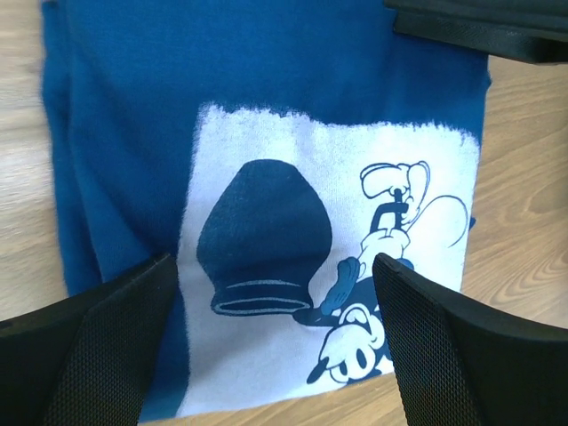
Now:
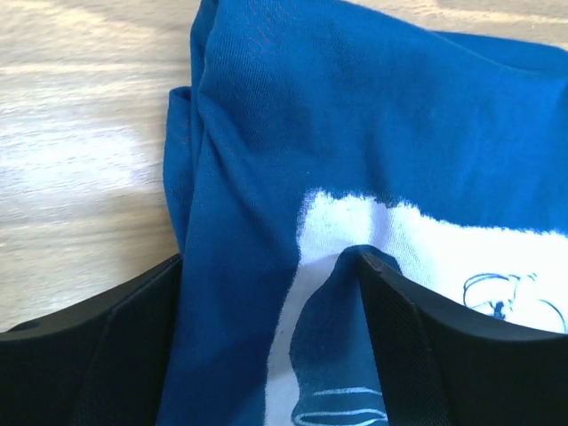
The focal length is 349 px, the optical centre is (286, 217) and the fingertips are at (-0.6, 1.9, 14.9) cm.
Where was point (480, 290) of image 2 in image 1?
[376, 179]
